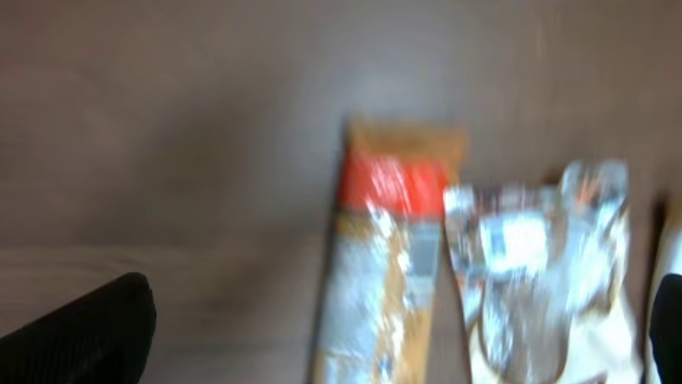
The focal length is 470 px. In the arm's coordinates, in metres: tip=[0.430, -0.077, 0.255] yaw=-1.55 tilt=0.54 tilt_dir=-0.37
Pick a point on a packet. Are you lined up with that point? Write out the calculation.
Packet: at (536, 236)
Where the gripper would land: (317, 192)
Gap right in the image ≈ 0.163 m
Gap up in the image ≈ -0.032 m
Image right, in the arm's axes = (cos(yaw), sin(yaw)) = (cos(-1.55), sin(-1.55)) = (0.021, -1.000)
Image up, in the arm's axes = (-sin(yaw), cos(yaw)) = (1.000, 0.021)
Move = gap right · image right + gap up · image up = 0.163 · (0.021, -1.000) + (-0.032) · (1.000, 0.021) = (-0.029, -0.164) m
Goal = tip + move = (0.430, -0.077) + (-0.029, -0.164) = (0.401, -0.241) m
Distance to move = √((-0.029)² + (-0.164)²) = 0.167 m
Lined up (within 0.02 m)? 0.167 ≥ 0.02, so no
